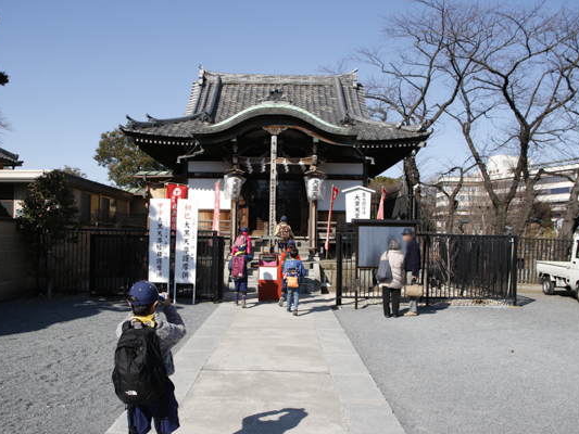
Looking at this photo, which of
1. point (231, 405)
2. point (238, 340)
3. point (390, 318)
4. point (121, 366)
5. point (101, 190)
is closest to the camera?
point (121, 366)

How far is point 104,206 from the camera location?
1828 cm

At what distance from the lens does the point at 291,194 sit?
17.5m

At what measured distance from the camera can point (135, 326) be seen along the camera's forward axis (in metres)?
2.90

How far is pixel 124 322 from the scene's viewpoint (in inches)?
116

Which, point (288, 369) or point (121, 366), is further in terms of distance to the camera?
point (288, 369)

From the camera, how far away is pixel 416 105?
73.2 feet

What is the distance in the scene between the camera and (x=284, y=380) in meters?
4.89

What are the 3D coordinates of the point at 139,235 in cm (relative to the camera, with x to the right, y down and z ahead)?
(-351, 44, 1011)

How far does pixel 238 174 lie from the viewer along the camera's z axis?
48.7 feet

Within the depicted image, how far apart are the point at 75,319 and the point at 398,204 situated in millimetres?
12138

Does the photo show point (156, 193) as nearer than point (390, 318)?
No

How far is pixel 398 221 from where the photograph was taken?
9769 mm

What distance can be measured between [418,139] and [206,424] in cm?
1362

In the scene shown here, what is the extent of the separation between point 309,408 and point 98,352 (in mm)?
3276

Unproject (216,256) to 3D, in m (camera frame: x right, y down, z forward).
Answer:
(-1.69, 0.92, 10.04)

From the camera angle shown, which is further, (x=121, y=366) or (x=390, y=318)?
(x=390, y=318)

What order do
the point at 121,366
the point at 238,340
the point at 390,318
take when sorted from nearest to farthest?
1. the point at 121,366
2. the point at 238,340
3. the point at 390,318

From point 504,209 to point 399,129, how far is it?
5.89m

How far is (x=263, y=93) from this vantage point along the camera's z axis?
1933 cm

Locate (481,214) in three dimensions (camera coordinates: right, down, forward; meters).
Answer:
(15.08, -0.22, 34.64)

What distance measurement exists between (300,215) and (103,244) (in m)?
8.65

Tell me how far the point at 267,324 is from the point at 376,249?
3.33 metres
